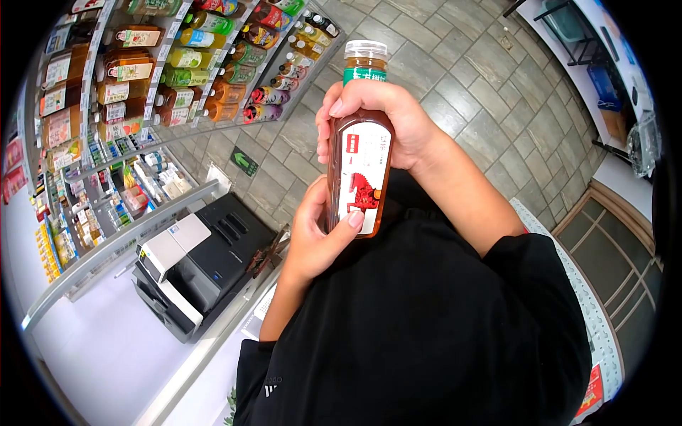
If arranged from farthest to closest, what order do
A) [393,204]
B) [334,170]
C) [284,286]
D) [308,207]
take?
[393,204] → [284,286] → [308,207] → [334,170]

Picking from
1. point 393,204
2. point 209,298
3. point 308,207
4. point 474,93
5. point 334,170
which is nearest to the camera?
point 334,170

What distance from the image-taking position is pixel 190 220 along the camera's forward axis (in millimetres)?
1279

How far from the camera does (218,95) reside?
781 mm

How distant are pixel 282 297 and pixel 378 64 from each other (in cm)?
30.9

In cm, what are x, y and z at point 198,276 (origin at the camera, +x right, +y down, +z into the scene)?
(-92.4, 45.4, 118.4)

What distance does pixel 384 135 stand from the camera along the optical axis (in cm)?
18.3

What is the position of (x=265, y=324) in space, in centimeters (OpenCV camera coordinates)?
(-12.6, 20.5, 32.9)

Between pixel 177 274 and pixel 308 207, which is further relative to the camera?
pixel 177 274

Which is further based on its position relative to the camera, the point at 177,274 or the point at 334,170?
the point at 177,274

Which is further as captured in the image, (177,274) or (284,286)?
(177,274)

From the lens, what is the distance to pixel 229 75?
719 millimetres

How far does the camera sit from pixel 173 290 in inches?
38.81

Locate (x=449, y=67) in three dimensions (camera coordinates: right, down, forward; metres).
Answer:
(0.650, -0.827, 0.955)

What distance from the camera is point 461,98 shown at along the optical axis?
3.330 feet

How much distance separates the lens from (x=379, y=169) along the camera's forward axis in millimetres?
199

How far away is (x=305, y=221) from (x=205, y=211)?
1.50 metres

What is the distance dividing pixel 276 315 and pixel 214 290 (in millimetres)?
1200

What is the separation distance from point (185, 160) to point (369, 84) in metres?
2.34

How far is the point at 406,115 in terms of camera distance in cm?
16.2

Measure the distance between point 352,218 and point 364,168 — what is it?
0.05 meters

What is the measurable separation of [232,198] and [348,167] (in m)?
1.76

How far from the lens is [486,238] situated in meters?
0.24
